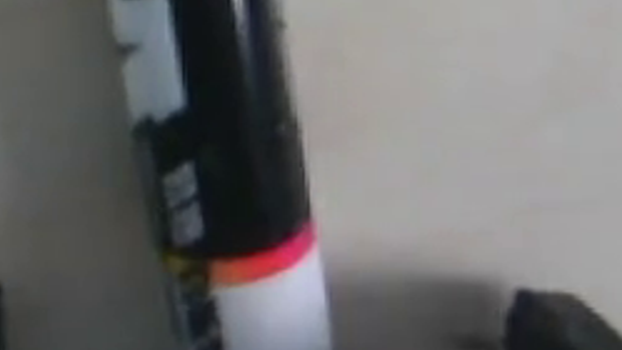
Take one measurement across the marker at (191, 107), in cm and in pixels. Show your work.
Physical size ≈ 1.3 cm
Endpoints: (128, 119), (288, 89)
Size in the image = √((288 − 128)² + (119 − 89)²) = 163 px
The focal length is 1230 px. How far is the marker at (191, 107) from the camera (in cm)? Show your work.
Distance = focal length × physical size / size in the image = 1230 × 1.3 / 163 = 9.8 cm
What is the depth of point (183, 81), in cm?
9.7
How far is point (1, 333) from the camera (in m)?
0.120
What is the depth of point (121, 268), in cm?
11.9
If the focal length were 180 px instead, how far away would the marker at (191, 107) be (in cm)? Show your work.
Distance = focal length × physical size / size in the image = 180 × 1.3 / 163 = 1.4 cm
